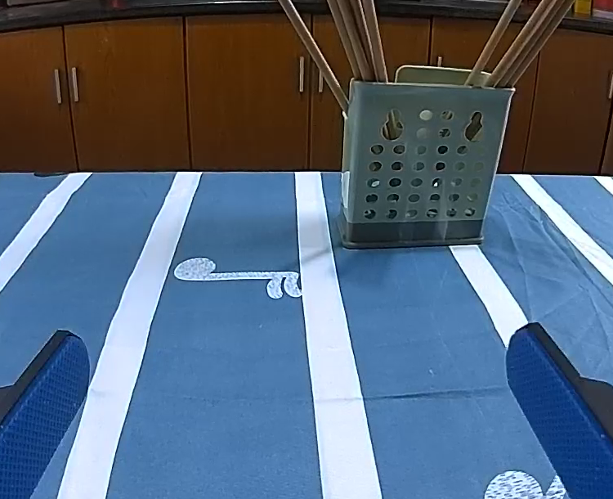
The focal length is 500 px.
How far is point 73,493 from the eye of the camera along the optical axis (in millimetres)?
209

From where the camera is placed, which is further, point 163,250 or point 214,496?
point 163,250

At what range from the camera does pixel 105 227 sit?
0.44 m

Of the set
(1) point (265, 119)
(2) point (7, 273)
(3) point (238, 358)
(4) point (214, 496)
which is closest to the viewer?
(4) point (214, 496)

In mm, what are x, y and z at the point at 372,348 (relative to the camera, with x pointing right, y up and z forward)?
(42, -64, 318)

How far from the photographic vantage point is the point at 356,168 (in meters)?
0.39

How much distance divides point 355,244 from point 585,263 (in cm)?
21.1

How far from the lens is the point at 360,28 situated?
0.32 metres

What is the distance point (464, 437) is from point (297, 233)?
24.3 cm

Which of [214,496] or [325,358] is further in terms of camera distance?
[325,358]

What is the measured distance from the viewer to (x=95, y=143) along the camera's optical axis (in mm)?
1468

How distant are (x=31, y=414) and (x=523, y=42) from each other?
0.38m

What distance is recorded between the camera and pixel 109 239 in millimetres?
421

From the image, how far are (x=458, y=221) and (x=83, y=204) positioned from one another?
1.179 ft

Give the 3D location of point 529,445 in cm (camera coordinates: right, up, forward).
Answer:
(12.1, -11.1, 24.5)

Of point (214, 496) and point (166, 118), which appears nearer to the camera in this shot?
point (214, 496)

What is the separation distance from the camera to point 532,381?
0.10 metres

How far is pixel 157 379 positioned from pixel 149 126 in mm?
1325

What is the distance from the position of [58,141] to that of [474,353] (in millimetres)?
1500

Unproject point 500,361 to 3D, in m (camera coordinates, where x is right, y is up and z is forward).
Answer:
(0.125, -0.075, 0.306)

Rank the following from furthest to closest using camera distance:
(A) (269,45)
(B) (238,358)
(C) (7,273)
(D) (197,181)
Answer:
(A) (269,45), (D) (197,181), (C) (7,273), (B) (238,358)

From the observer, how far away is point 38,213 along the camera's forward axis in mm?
452

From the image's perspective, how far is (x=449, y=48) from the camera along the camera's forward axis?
145.3 centimetres
